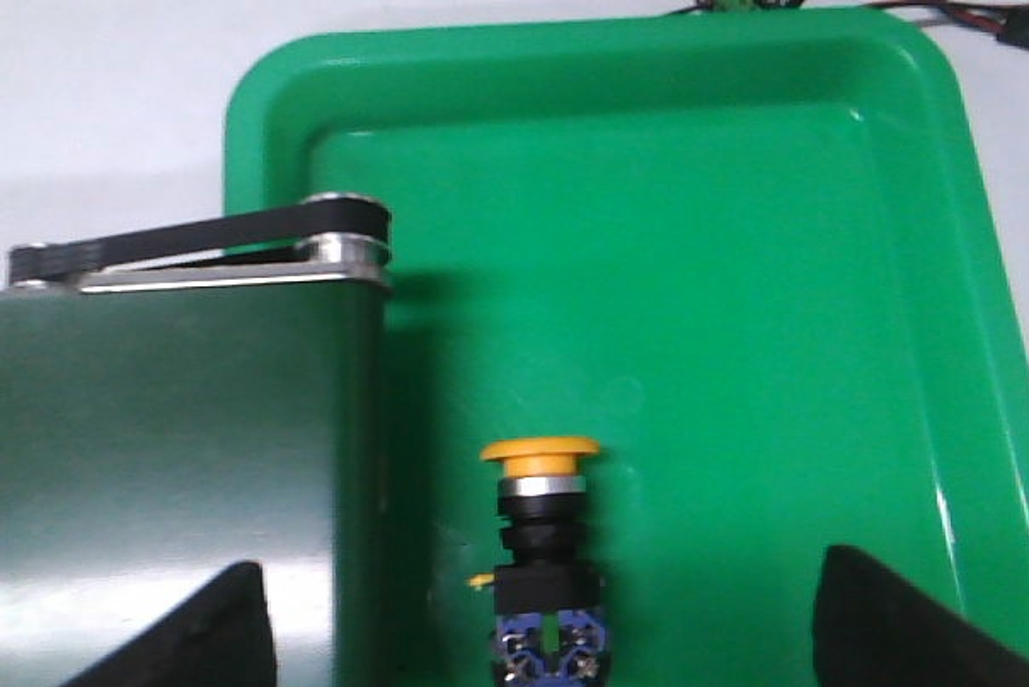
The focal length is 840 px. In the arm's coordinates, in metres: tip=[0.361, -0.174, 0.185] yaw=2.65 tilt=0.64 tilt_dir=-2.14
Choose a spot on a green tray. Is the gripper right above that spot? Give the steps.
Green tray: pixel (694, 242)
Going straight down, the gripper lands at: (533, 627)
Error right in the image ≈ 0.063 m
Error up in the image ≈ 0.138 m
Image right, in the arm's axes = (cos(yaw), sin(yaw)) = (cos(2.65), sin(2.65)) = (-0.882, 0.472)
Image up, in the arm's axes = (-sin(yaw), cos(yaw)) = (-0.472, -0.882)
Move = error right * image right + error up * image up = 0.063 * (-0.882, 0.472) + 0.138 * (-0.472, -0.882) = (-0.121, -0.092) m
Target = tip + move = (0.361, -0.174) + (-0.121, -0.092) = (0.240, -0.266) m
Length of the move = sqrt((-0.121)^2 + (-0.092)^2) = 0.152 m
Lined up (within 0.02 m)? 0.152 >= 0.02, so no
